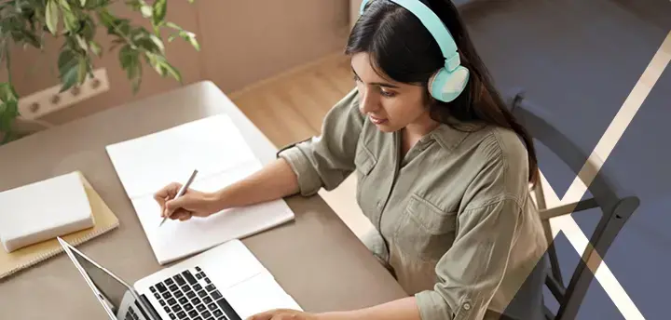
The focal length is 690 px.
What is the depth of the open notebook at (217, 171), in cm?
131.5
